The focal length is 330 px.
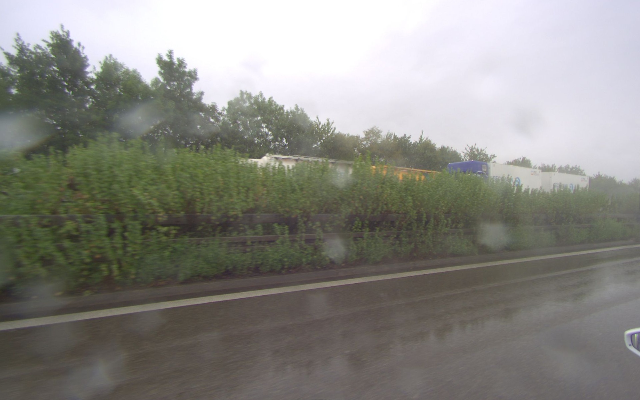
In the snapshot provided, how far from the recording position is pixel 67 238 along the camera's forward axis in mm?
4916

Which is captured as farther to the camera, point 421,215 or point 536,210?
point 536,210

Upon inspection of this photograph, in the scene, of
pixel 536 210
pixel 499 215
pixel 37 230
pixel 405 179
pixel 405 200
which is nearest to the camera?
pixel 37 230

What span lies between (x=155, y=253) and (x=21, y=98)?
77.2 feet

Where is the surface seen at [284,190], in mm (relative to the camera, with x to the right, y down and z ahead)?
(-813, -238, 7110)

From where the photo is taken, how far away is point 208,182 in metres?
6.00

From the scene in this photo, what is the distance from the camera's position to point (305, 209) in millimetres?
7086

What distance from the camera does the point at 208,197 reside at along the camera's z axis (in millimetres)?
5614

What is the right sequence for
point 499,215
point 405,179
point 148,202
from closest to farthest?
point 148,202 < point 405,179 < point 499,215

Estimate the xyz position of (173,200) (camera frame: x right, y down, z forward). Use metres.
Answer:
(-2.66, -0.03, 5.85)

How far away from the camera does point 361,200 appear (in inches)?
304

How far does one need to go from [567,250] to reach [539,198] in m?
2.20

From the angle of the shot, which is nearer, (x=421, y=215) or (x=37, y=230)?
(x=37, y=230)

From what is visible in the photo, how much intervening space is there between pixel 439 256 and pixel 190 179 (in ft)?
21.1

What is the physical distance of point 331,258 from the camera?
735 centimetres

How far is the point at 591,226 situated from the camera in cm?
1340

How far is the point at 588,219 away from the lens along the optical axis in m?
14.2

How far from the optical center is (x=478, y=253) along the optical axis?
9.47 m

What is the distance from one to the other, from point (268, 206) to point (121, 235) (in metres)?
2.83

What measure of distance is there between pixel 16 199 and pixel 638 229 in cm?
2341

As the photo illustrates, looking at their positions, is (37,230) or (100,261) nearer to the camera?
(37,230)

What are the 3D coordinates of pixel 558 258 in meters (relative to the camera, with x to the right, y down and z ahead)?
(8.90, 2.04, 12.35)

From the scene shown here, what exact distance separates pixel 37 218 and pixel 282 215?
3970mm
